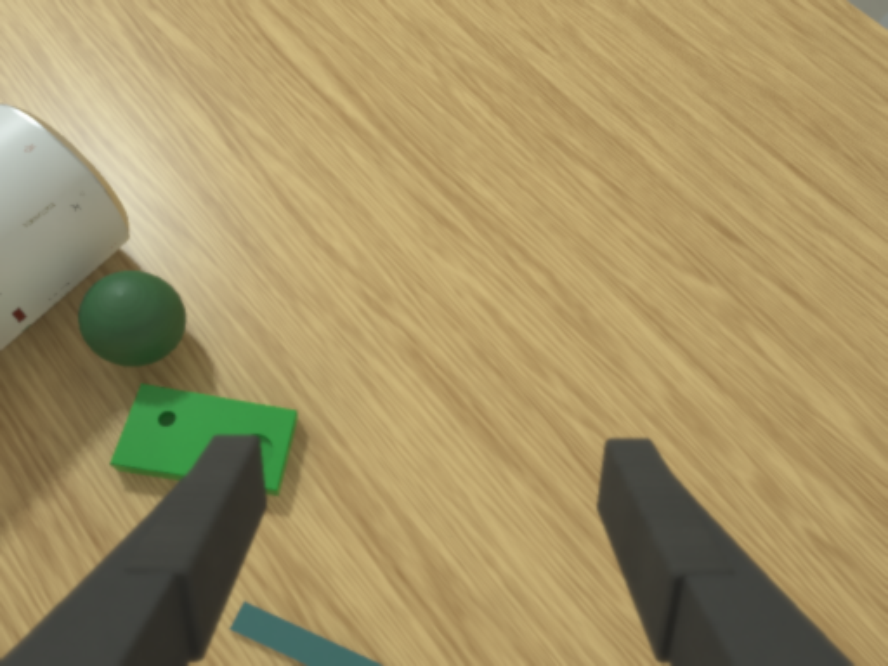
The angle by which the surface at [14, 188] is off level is 32°.
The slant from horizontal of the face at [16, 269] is 67°.
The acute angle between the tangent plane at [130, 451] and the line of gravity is 90°.
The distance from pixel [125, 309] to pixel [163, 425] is 0.05 m.
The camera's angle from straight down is 29°.
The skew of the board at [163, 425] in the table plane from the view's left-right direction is 7°.
